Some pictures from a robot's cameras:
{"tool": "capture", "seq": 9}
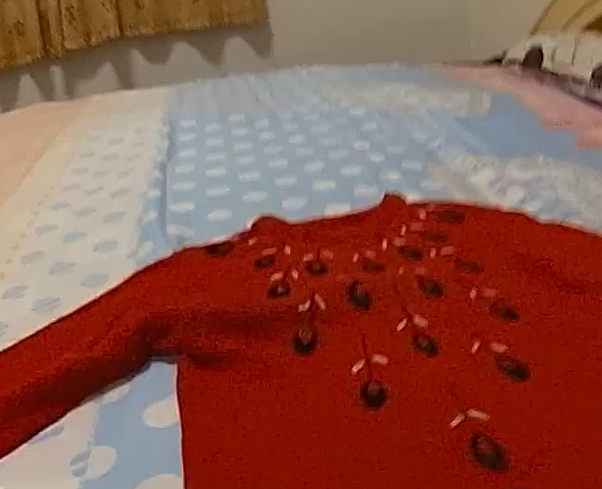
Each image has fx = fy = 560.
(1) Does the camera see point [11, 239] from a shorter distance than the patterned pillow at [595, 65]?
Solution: Yes.
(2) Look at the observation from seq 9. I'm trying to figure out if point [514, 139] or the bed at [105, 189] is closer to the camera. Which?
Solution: The bed at [105, 189].
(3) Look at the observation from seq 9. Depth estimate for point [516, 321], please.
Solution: 40.2 centimeters.
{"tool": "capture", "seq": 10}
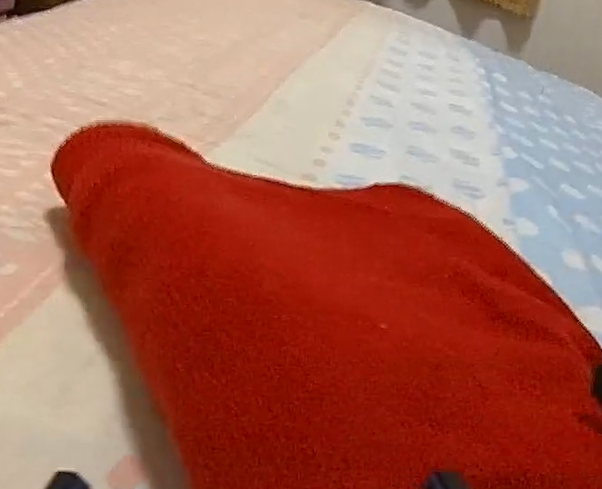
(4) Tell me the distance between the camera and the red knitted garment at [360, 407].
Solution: 12.4 centimeters.
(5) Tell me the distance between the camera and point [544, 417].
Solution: 14.7 centimeters.
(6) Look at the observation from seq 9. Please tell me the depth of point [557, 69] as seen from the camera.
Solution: 129.5 centimeters.
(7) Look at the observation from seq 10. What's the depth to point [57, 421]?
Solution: 15.0 centimeters.
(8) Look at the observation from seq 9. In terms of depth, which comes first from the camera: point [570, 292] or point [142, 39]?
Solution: Point [570, 292].
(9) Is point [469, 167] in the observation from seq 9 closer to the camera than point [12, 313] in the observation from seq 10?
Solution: No.
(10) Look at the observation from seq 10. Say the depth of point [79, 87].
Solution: 38.5 centimeters.
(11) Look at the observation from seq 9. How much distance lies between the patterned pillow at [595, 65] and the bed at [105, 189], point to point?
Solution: 113.3 centimeters.
